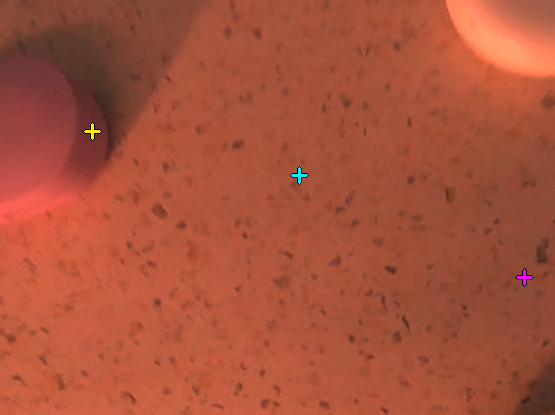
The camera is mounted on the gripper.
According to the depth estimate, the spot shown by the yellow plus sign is 7.4 inches from the camera.
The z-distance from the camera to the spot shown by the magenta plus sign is 6.8 inches.
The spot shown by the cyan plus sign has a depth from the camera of 7.4 inches.
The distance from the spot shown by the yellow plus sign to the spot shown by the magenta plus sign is 4.5 inches.
